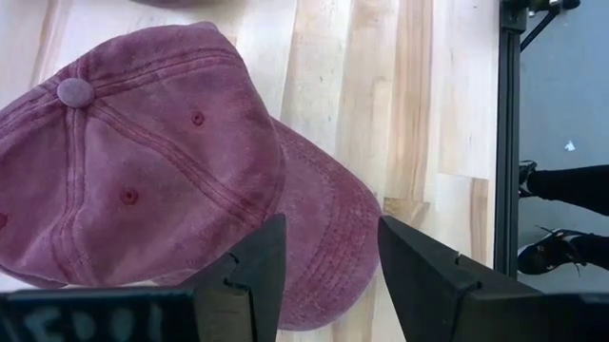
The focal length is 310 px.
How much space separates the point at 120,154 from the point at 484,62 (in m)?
0.296

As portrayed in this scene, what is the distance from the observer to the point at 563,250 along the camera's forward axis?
107.9cm

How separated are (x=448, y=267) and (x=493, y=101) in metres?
0.255

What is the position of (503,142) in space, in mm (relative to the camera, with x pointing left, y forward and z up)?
(-170, 264, 28)

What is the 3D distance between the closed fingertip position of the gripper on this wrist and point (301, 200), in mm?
79

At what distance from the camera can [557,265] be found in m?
1.138

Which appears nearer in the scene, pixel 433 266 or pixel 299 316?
pixel 433 266

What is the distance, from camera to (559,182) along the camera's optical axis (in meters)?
1.053

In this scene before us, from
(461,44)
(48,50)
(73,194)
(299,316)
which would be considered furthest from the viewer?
(461,44)

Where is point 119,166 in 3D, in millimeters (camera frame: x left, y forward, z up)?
(101, 165, 4)

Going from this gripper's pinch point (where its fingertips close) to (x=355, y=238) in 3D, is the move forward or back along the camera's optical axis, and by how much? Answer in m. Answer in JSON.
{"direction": "forward", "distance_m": 0.083}

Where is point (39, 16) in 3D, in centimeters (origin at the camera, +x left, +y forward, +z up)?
(20.5, 23.4, 12.1)

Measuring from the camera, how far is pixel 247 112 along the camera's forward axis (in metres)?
0.180

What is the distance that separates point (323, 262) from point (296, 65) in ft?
0.523

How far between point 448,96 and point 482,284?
23.9 cm

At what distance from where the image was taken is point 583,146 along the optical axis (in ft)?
4.175

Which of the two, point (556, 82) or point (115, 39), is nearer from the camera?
point (115, 39)

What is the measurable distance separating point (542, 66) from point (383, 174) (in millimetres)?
1480

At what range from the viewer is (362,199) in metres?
0.211

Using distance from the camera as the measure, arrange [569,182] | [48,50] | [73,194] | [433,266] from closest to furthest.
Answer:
[433,266] < [73,194] < [48,50] < [569,182]

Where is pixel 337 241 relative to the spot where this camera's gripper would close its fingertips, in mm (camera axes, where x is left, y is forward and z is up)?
(-8, 78, -22)

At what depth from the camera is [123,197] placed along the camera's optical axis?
0.530 ft

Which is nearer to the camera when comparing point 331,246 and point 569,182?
point 331,246

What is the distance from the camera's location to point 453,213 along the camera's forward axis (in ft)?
0.822

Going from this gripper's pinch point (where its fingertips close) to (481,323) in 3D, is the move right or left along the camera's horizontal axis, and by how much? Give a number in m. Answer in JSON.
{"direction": "right", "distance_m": 0.020}

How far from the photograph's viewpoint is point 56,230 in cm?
15.2

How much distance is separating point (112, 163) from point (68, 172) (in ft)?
0.086
